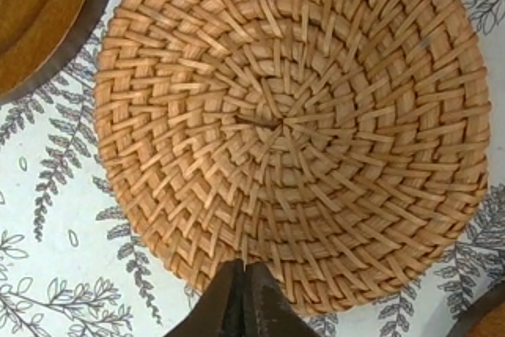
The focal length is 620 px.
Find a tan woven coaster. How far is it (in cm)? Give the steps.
Location: (293, 106)
Edges: (96, 109), (488, 109)
Size in the image = 488 − 96 = 392 px
Actual size ≈ 9.4 cm
Depth = focal length × actual size ÷ size in the image = 620 × 9.4 ÷ 392 = 14.9 cm
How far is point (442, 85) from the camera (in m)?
0.14
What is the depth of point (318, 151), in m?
0.15
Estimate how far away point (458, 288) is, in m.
0.15
